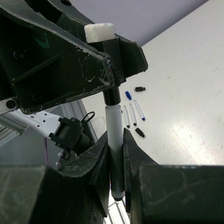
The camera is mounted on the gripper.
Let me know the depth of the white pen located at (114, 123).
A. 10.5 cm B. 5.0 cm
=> A. 10.5 cm
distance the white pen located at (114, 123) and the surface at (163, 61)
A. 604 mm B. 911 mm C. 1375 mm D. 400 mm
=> A. 604 mm
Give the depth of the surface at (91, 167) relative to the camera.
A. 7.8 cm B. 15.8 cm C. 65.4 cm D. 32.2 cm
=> A. 7.8 cm
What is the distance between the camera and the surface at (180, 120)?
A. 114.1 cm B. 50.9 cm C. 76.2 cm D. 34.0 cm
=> B. 50.9 cm
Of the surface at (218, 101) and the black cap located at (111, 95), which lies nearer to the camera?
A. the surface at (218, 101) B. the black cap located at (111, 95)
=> B. the black cap located at (111, 95)
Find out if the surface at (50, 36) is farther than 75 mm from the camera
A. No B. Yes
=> B. Yes
